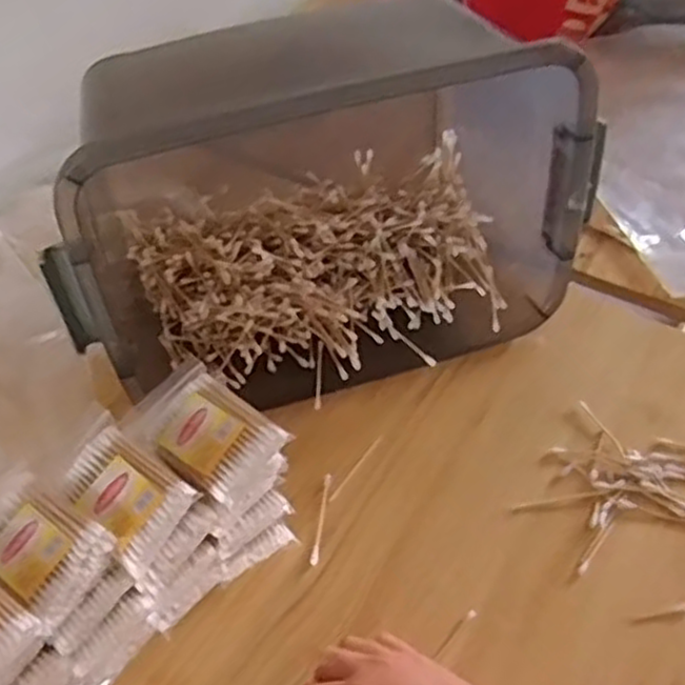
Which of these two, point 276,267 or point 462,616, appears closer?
point 462,616

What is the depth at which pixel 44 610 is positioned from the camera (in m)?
0.41

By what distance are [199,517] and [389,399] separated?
216mm

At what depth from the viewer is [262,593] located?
52.5cm

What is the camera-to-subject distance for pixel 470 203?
72.7 centimetres

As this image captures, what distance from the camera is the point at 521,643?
49.6 centimetres

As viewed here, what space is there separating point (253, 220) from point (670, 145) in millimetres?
482

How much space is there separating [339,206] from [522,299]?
18.6cm

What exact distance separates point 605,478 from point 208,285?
13.85 inches

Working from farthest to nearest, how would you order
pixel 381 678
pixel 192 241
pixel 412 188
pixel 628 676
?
pixel 412 188 > pixel 192 241 > pixel 628 676 > pixel 381 678

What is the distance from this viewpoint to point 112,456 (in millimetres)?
458

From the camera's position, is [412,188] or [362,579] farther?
[412,188]

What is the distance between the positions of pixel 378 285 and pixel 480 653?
0.32 meters

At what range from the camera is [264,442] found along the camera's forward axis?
471 millimetres

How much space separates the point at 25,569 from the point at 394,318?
1.179 feet

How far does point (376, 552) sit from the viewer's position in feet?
1.80

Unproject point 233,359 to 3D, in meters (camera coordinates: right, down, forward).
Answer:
(-0.092, 0.014, 0.642)

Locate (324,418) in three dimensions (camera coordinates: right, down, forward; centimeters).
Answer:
(-1.4, 6.0, 61.3)

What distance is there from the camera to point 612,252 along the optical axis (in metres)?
0.75

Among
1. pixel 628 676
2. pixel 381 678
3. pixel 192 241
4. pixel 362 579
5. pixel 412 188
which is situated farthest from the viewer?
pixel 412 188

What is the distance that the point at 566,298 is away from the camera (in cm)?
66.7

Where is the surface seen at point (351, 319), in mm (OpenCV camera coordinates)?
(8, -20, 660)
